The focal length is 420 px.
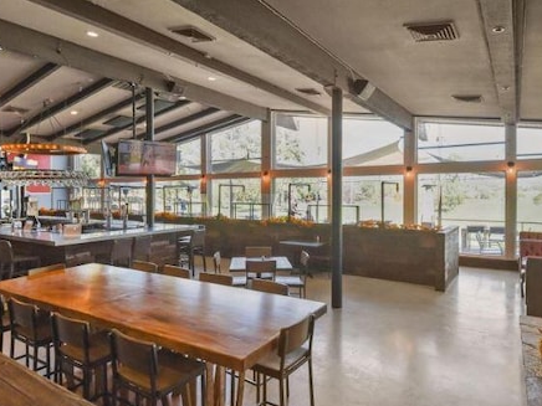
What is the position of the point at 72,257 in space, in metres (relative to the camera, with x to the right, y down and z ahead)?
(-3.00, 0.82, 6.27)

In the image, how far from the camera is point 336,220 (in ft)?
20.4

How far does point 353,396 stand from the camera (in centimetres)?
338

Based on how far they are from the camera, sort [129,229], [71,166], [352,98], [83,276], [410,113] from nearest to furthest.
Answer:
[83,276] < [352,98] < [129,229] < [410,113] < [71,166]

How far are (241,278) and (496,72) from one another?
12.5 ft

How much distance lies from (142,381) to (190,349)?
441 mm

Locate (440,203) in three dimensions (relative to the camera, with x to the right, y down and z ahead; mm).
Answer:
(3986, -10, 9949)

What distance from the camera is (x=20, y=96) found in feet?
30.7

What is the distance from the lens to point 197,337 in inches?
90.2

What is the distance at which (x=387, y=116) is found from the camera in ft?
25.7

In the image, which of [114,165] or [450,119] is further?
[450,119]

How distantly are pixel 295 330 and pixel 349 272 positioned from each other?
232 inches

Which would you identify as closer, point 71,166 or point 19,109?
point 19,109

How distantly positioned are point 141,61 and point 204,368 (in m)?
6.66

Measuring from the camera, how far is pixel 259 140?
1269 cm

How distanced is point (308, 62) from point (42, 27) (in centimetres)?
414

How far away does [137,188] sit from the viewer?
14.8 meters

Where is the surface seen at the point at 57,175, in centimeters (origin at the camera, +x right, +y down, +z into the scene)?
(-460, -59, 887)

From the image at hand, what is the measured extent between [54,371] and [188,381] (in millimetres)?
1584

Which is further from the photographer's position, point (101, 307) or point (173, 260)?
point (173, 260)

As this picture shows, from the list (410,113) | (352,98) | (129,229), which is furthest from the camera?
(410,113)

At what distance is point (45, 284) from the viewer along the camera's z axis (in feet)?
11.2

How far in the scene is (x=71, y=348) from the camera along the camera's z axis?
113 inches
